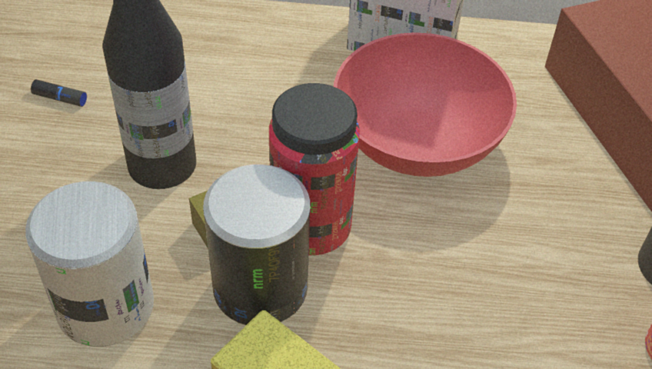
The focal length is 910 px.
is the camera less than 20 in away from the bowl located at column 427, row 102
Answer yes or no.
No
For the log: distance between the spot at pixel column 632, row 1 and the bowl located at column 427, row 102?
8 in
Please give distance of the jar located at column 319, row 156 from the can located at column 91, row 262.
7 in
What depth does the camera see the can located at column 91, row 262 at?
23 in
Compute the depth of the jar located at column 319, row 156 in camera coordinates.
25 in
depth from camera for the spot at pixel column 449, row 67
33 in
